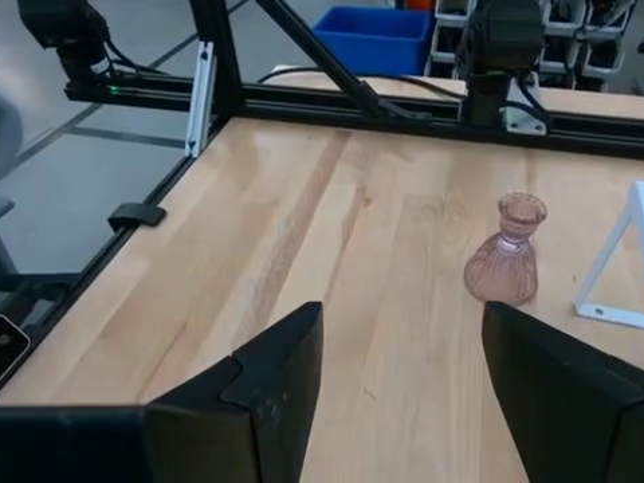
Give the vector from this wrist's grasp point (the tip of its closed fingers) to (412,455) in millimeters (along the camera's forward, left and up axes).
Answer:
(189, -43, -130)

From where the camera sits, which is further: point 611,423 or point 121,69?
point 121,69

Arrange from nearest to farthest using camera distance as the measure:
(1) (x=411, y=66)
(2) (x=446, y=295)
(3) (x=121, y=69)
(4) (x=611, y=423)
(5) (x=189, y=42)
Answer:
(4) (x=611, y=423) < (2) (x=446, y=295) < (3) (x=121, y=69) < (1) (x=411, y=66) < (5) (x=189, y=42)

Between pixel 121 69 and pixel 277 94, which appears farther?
pixel 121 69

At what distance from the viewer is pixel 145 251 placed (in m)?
0.463

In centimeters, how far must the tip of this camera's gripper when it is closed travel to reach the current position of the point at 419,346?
26.6

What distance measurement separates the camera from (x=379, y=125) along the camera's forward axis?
0.593 metres

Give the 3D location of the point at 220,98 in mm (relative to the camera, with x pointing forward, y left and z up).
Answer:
(628, 142, 203)

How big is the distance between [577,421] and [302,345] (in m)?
0.048

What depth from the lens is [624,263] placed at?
400mm

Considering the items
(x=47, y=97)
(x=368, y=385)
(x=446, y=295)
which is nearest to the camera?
(x=368, y=385)

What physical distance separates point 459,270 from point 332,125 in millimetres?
303

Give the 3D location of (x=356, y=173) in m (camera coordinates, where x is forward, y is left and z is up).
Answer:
(0.536, -0.043, 0.084)

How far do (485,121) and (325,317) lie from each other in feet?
1.146

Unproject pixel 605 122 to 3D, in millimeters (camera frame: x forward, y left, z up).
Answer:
(545, -379, 159)

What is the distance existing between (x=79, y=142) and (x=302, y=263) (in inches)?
87.18

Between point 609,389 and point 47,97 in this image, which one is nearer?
point 609,389

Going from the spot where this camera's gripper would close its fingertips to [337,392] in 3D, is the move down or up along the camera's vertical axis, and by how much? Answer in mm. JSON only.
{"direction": "down", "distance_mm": 98}

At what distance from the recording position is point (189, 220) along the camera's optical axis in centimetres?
49.3

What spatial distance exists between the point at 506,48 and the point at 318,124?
0.263 m

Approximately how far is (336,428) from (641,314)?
0.930 ft

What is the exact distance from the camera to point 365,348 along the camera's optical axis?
1.183 ft

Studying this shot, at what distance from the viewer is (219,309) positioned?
402 millimetres

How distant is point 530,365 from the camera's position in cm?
7.8

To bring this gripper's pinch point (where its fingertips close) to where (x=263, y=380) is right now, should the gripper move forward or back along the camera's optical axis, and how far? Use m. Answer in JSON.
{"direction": "back", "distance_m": 0.041}

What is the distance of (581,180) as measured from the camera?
0.497 metres

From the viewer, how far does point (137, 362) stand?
370mm
